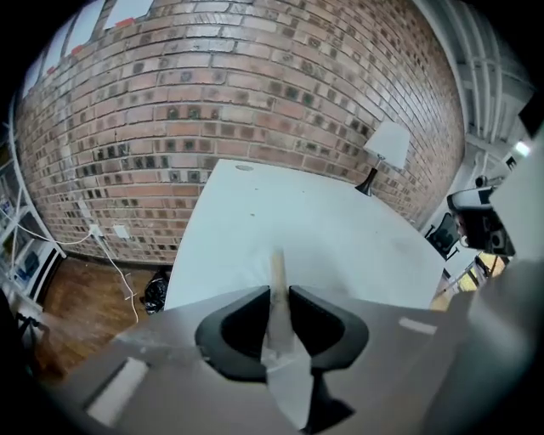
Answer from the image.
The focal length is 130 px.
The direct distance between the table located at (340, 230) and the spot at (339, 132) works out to 50.6 cm.
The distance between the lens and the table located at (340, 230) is 23.9 cm.
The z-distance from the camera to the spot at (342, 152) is 53.9 cm.
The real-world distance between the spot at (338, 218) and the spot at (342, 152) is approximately 46.0 cm.
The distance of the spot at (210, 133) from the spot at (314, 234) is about 47.7 cm.
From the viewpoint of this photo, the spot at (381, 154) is 41.0 cm away.
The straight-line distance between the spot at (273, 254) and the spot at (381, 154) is 60.5 cm.
